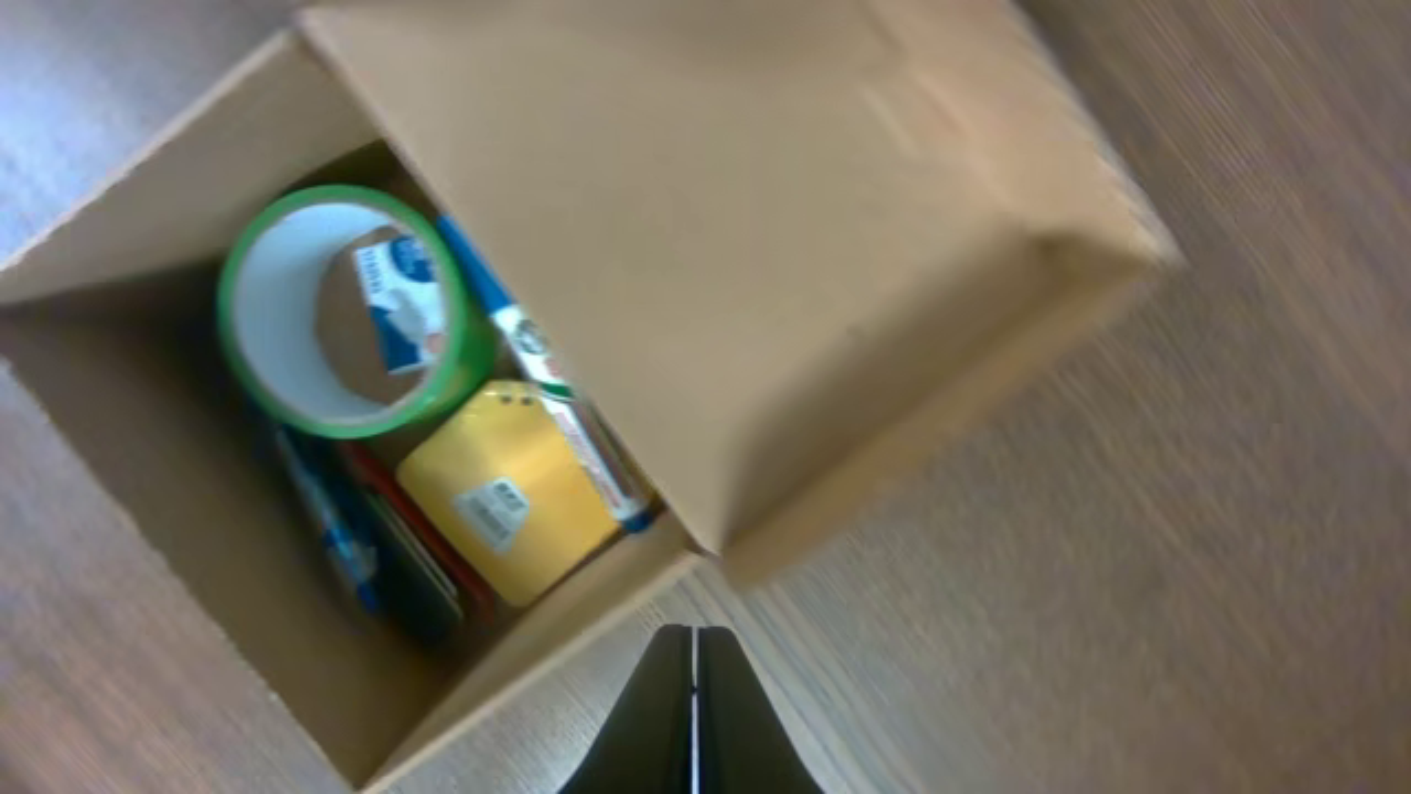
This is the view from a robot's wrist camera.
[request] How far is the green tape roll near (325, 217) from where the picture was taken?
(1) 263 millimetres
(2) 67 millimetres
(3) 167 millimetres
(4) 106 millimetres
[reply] 1
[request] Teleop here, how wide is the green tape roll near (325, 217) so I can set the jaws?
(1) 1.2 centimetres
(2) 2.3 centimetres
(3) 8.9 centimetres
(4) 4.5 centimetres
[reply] 3
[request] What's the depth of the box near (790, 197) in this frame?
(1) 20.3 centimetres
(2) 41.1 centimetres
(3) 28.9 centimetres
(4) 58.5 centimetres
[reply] 1
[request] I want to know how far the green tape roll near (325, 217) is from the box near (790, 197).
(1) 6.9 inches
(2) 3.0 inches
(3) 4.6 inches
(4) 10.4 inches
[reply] 1
